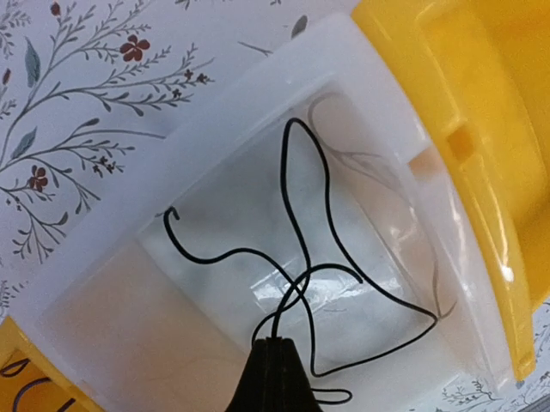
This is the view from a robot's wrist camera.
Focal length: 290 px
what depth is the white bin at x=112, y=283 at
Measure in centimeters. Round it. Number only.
10
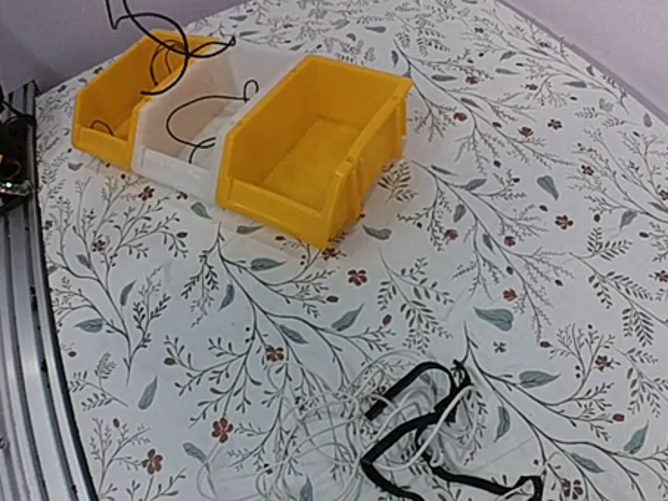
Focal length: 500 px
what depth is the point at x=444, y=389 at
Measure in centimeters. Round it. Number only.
36
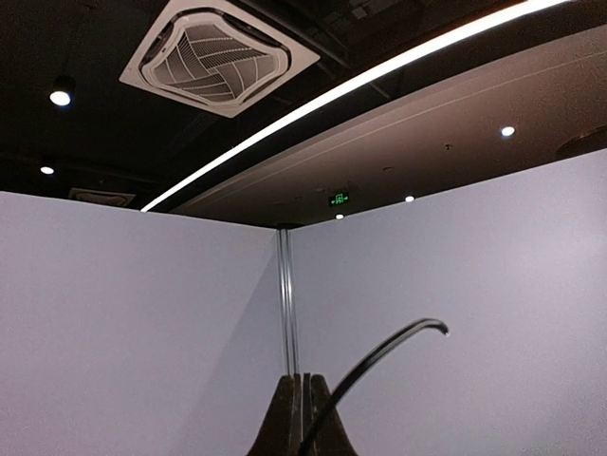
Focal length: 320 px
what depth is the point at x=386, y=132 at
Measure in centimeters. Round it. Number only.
268
